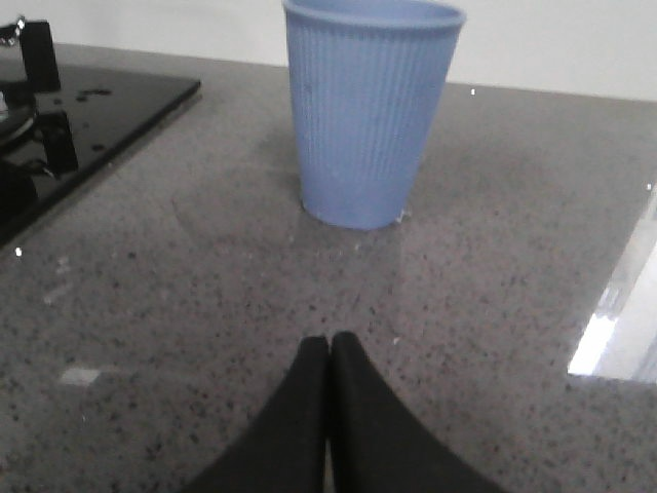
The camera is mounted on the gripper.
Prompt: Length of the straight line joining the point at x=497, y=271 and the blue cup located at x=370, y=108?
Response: roughly 4 inches

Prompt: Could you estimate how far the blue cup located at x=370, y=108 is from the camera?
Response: roughly 9 inches

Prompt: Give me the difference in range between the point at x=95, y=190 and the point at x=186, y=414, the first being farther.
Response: roughly 5 inches

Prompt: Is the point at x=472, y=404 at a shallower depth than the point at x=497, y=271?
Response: yes

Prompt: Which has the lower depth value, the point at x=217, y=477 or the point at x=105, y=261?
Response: the point at x=217, y=477

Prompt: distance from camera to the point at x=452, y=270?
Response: roughly 9 inches

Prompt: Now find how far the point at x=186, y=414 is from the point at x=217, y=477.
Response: roughly 4 inches

